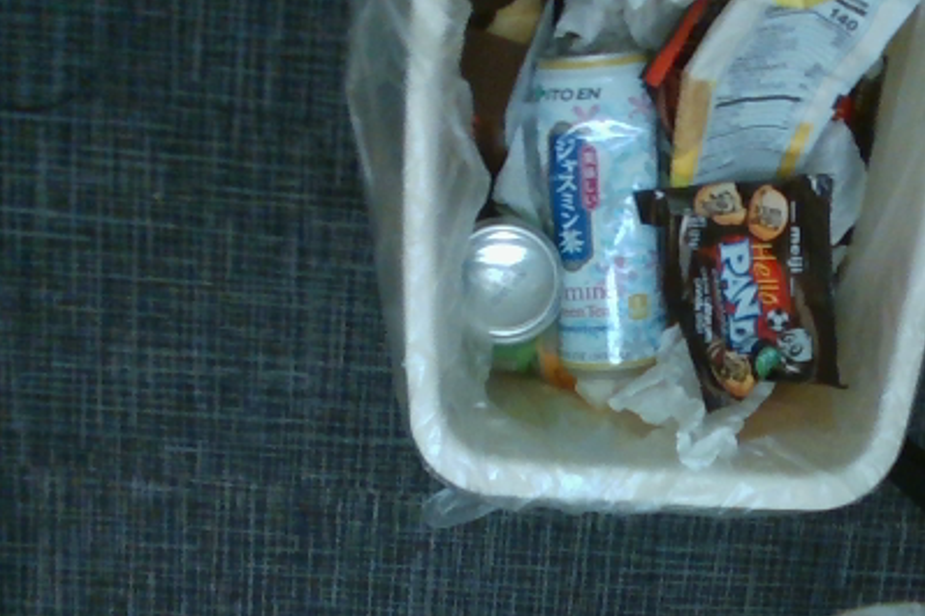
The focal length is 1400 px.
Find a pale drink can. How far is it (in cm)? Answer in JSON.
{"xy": [594, 216], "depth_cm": 61.8}
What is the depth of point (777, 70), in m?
0.598
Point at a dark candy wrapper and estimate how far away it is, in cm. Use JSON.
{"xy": [752, 286], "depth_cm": 62.9}
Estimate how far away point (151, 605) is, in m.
0.967
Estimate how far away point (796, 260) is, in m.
0.640
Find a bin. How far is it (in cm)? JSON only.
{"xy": [905, 286], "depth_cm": 59.1}
